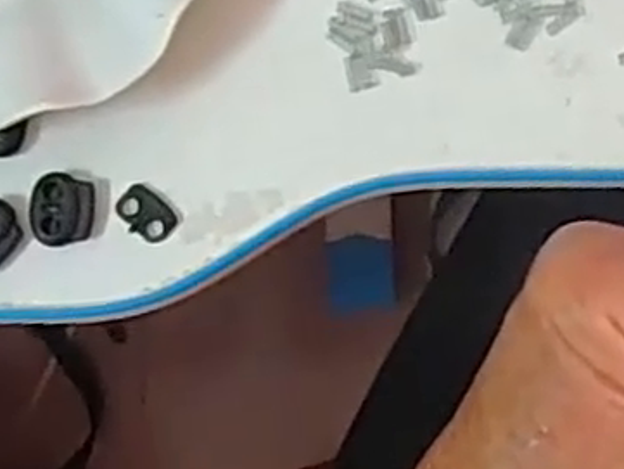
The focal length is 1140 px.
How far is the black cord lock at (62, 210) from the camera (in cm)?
34.6
